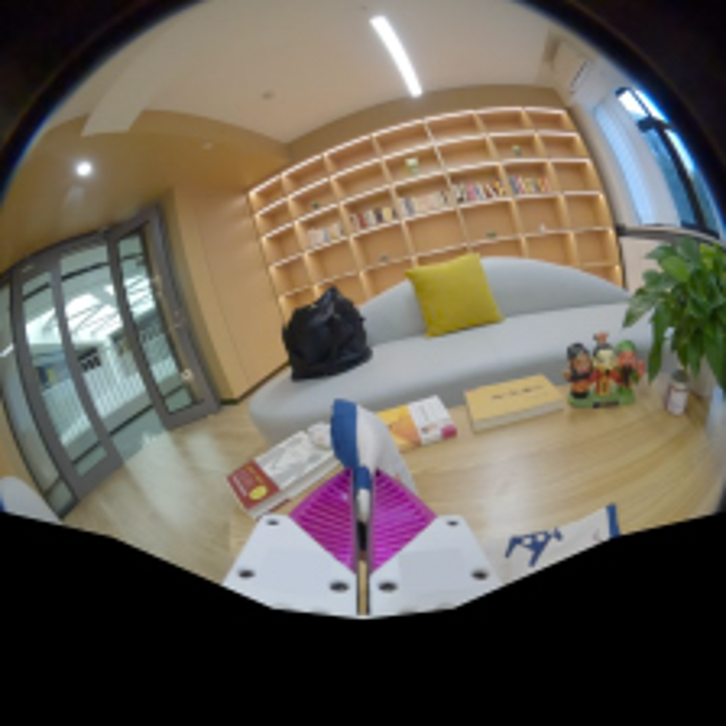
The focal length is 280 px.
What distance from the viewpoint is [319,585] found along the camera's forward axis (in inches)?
2.37

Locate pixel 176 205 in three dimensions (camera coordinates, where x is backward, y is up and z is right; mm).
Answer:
(-1828, 1411, -1689)

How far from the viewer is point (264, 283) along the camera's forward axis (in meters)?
2.94

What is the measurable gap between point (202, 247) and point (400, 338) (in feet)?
6.67

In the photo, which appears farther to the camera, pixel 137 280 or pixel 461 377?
pixel 137 280

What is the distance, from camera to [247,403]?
7.843 ft

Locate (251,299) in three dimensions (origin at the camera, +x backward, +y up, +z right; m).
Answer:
(-2.745, 0.647, -1.168)

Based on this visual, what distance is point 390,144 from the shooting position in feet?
7.48

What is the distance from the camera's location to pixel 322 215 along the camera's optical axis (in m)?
2.87

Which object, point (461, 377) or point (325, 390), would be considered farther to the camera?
point (325, 390)

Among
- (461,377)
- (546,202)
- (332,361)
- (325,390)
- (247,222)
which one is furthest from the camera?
(247,222)

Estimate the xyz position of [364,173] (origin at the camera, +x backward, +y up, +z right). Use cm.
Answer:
(-252.8, 200.1, 1.2)

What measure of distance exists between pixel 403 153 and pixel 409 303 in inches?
73.29

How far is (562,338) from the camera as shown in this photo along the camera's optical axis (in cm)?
88.8

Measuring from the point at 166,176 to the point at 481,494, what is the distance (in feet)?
9.19

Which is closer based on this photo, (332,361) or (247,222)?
(332,361)

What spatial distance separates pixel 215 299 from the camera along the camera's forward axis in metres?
2.29

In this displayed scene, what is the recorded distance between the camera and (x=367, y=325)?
5.052 feet

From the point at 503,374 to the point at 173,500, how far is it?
1.79 meters

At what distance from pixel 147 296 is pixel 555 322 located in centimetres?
314.7

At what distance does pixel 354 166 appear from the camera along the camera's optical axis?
2359mm

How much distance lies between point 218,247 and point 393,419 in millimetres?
2585

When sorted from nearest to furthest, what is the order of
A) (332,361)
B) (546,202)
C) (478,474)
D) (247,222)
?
(478,474) < (332,361) < (546,202) < (247,222)
